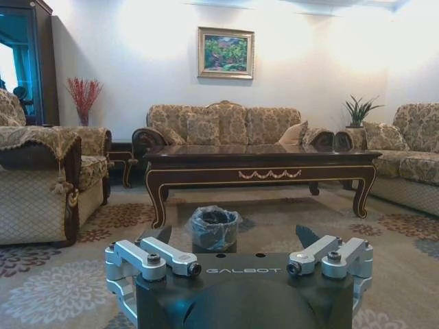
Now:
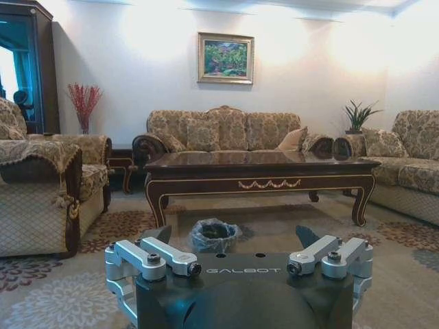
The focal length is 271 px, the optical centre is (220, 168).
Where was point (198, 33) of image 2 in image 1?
[198, 28]
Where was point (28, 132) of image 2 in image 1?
[27, 124]
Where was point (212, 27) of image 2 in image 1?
[212, 22]
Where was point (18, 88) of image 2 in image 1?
[18, 84]
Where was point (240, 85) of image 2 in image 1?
[240, 80]
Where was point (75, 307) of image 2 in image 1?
[74, 292]
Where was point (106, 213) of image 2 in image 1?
[106, 205]
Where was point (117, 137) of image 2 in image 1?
[117, 132]
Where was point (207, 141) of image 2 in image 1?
[207, 135]
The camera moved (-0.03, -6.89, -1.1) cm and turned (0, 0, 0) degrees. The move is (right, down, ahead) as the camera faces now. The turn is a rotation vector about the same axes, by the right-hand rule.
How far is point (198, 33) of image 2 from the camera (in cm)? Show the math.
Match in image 1: (198, 28)
Lens distortion: small
With the camera's turn undone = (198, 28) rotated by (0, 0, 0) degrees = (198, 28)
Shift in y = 28 - 33 = -5 px, too small to triangulate
Depth ≈ 365.4 cm
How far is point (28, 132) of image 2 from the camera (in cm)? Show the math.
Match in image 1: (27, 124)
Lens distortion: small
With the camera's turn undone = (27, 124) rotated by (0, 0, 0) degrees = (27, 124)
Shift in y = 124 - 132 = -8 px, too small to triangulate
Depth ≈ 310.5 cm
